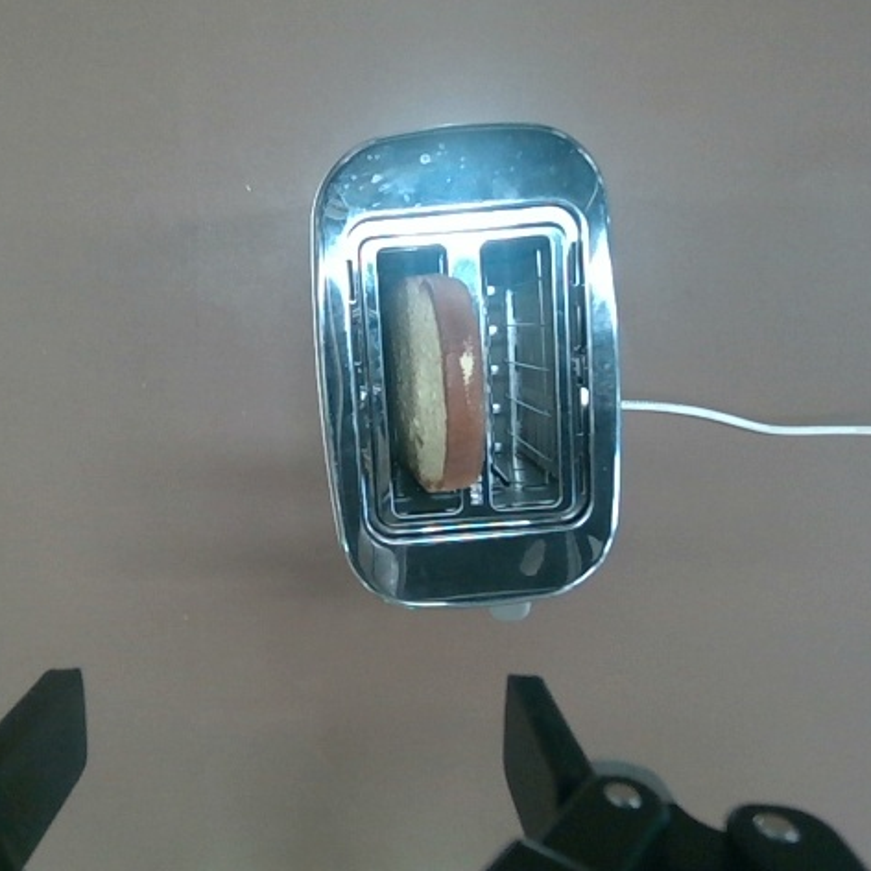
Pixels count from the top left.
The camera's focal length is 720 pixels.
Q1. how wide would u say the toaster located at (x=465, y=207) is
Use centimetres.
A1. About 15.3 centimetres, judging by the image.

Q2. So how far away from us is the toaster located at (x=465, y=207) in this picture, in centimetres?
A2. The toaster located at (x=465, y=207) sits about 35.3 centimetres away.

